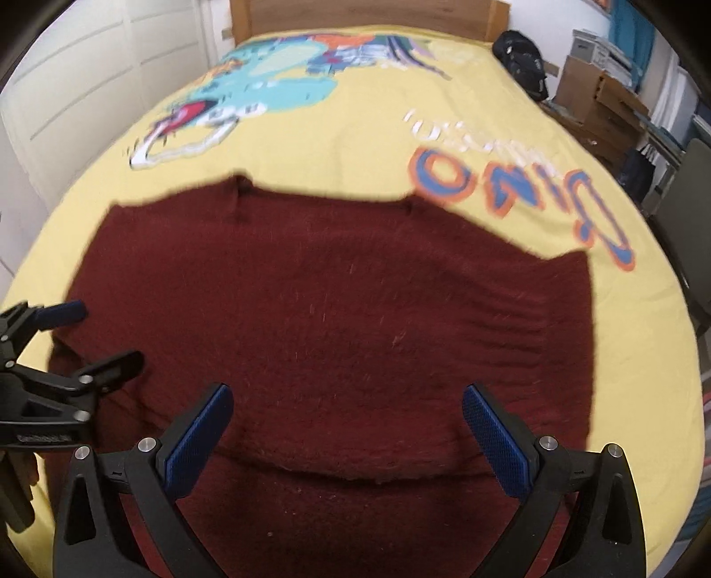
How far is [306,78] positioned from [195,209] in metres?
0.596

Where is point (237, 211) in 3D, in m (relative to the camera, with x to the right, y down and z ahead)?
(-0.102, -0.082, 0.222)

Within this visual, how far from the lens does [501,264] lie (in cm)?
18.8

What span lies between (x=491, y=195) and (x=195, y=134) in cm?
48.0

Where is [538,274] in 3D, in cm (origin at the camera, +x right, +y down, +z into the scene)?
(14.5, -2.2, 17.6)

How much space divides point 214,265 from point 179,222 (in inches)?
3.05

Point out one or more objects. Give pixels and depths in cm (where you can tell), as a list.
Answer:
- wooden headboard [355, 17]
- bedspread [355, 133]: 32.1 cm
- black bag [522, 62]

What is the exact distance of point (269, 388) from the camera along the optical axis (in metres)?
0.153

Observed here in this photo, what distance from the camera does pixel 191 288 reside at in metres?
0.185

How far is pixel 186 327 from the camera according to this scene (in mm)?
172

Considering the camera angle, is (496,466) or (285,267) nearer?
(496,466)

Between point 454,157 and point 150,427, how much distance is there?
40.8 centimetres

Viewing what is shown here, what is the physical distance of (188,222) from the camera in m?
0.216

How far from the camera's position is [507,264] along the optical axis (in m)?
0.189

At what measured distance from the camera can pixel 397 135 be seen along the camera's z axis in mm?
319

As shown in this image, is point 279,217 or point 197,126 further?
point 197,126

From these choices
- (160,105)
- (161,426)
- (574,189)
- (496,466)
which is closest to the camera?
(496,466)

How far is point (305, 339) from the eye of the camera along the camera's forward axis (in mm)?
166
